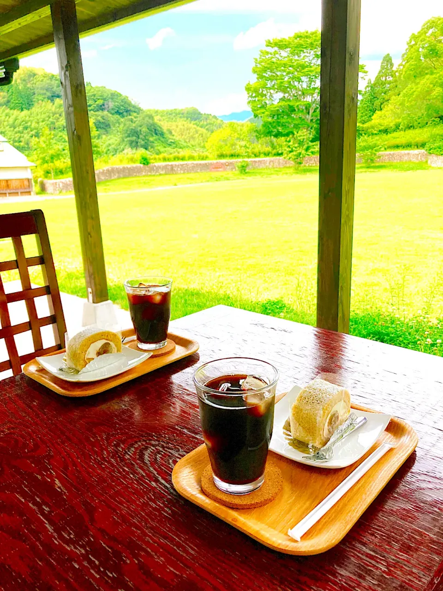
Can the hand, opened 190 mm, get around the clear drinking glass near (236, 419)? yes
How long is the clear drinking glass near (236, 419)? Measure in millimeters. A rough figure will do. around 154 mm
Say the depth of the white straw. Measure in millimeters. A rough figure will do. 715 mm or so.
If you measured the cork coaster near (249, 497) with a tape, what would you get along its longest side? Measure in millimeters. A rough figure will do. That's around 87 mm.
Quick one: is the white plate near (340, 449) under 60 mm wide? no
Does the wooden tray near (302, 494) measure wider than 91 mm across? yes
Whats the length of the wooden tray near (302, 494)
Measure in millimeters. A rough figure will do. around 260 mm
Please work out how wide the slice of roll cake near (319, 412) is. Measure in millimeters. A rough figure will do. Around 82 mm across.
